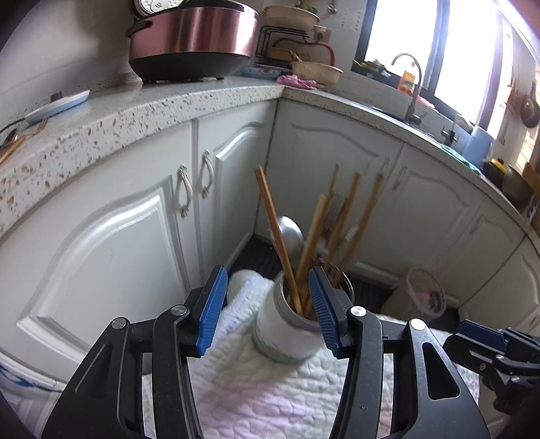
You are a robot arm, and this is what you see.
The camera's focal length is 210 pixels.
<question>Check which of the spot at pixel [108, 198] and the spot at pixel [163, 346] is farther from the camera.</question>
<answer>The spot at pixel [108, 198] is further.</answer>
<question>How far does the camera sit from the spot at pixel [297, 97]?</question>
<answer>About 59.7 cm from the camera.</answer>
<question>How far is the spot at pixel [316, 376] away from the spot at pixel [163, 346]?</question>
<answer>Approximately 26.4 cm.</answer>
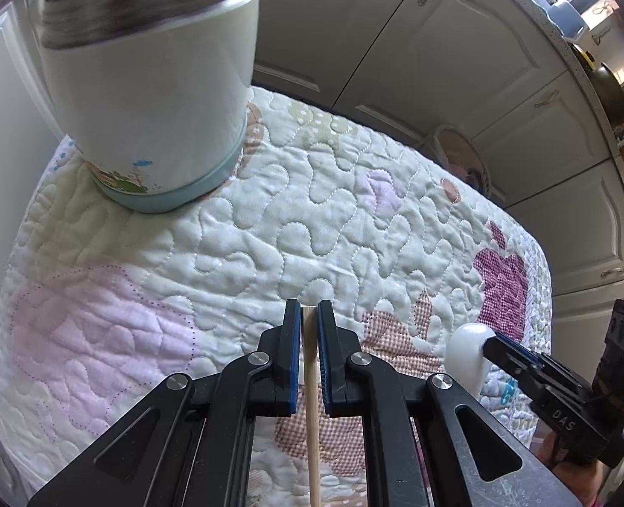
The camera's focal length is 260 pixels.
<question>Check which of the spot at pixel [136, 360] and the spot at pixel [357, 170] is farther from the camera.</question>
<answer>The spot at pixel [357, 170] is further.</answer>
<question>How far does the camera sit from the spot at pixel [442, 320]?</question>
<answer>About 18.4 cm from the camera.</answer>
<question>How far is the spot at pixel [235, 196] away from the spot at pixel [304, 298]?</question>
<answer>Approximately 7.3 cm.</answer>
